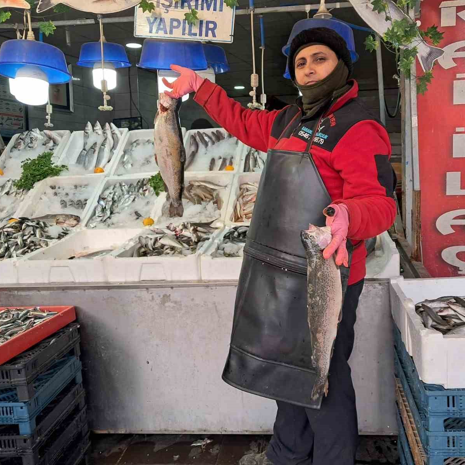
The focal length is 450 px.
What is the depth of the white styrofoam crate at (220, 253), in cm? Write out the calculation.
Endpoints: (226, 226), (226, 281)
Real span: about 38.1 cm
Span in the image = 281 - 226 = 55 px
Distance = focal length * real span / span in the image = 450 * 38.1 / 55 = 311.7 cm
